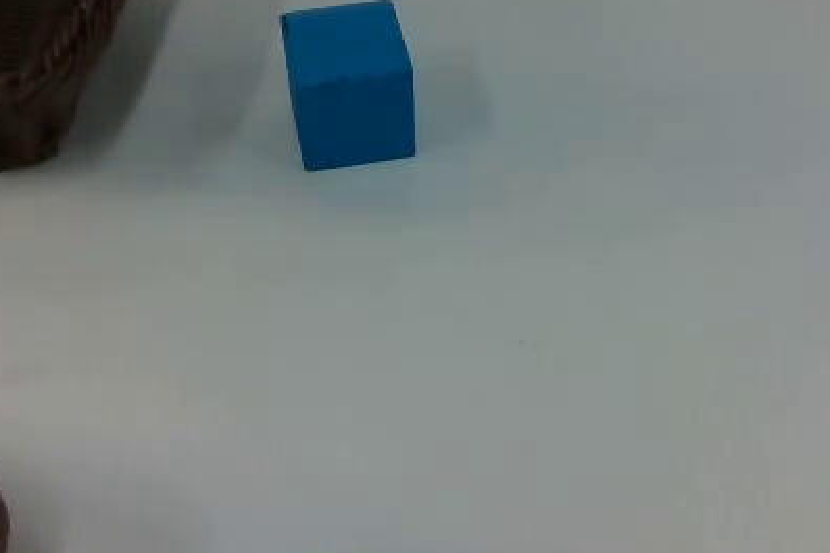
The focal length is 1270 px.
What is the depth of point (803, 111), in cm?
57.0
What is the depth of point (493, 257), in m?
0.515
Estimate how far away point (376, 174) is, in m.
0.547
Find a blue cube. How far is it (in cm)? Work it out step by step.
Pixel: (351, 84)
Endpoints: (339, 6), (363, 165)
Size in pixels = √((363 - 339)² + (165 - 6)²) = 161 px
Actual size ≈ 6.7 cm
Depth = focal length · actual size / size in pixels = 1270 · 6.7 / 161 = 52.9 cm
